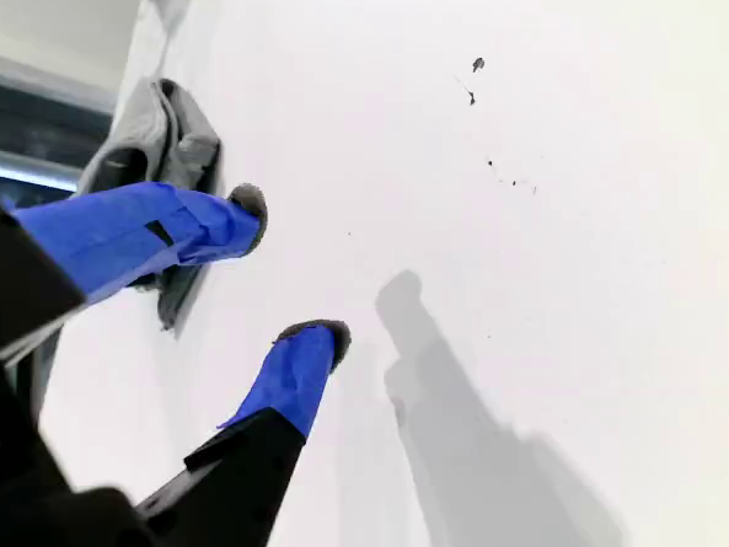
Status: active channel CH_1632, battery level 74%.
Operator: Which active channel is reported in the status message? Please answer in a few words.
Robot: CH_1632
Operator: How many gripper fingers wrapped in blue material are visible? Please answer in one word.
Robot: Two
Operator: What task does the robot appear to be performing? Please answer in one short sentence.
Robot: The robot appears to be handling or reaching for a gray cloth on a white surface.
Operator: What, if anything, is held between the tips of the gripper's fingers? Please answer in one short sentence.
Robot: Nothing is held between the fingertips.
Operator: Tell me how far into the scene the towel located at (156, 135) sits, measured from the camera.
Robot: about 25 cm
